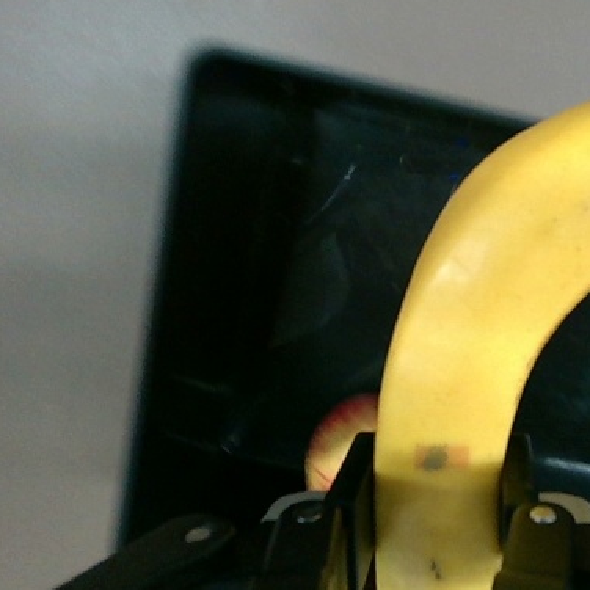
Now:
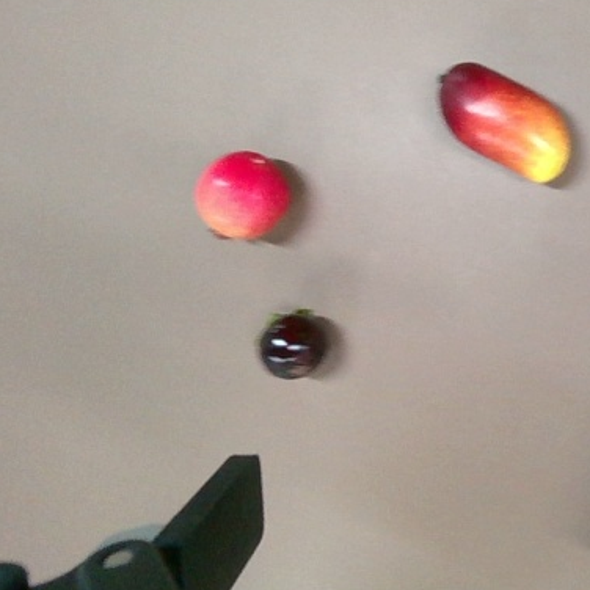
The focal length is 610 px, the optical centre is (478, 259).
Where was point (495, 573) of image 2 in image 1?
[6, 558]
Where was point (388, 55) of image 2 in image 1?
out of view
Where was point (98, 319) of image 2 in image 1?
out of view
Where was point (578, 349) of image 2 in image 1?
[44, 219]
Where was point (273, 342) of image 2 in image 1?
out of view
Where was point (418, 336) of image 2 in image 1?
out of view
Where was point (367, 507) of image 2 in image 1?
out of view
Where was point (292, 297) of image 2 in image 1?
out of view
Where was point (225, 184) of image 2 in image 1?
out of view
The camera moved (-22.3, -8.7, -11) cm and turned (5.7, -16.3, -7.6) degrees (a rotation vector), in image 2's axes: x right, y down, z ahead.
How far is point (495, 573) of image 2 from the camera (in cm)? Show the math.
Same point in image 1: (6, 558)
Lens distortion: small
Corrected for the turn = (6, 558) rotated by (-5.7, 16.3, 7.6) degrees = (192, 532)
Disparity in x = 192 - 495 = -303 px
Pixels from centre = 192 - 478 = -286 px
Depth = (focal length * move right - pixels from centre * move ahead) / disparity = (610 * (-22.3) - (-286) * (-11)) / (-303) = (-13603 - 3146) / (-303) = -16749 / (-303) = 55.3 cm
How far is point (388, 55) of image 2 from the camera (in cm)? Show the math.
Same point in image 1: out of view, so can't triangulate
Estimated depth ≈ 54.2 cm
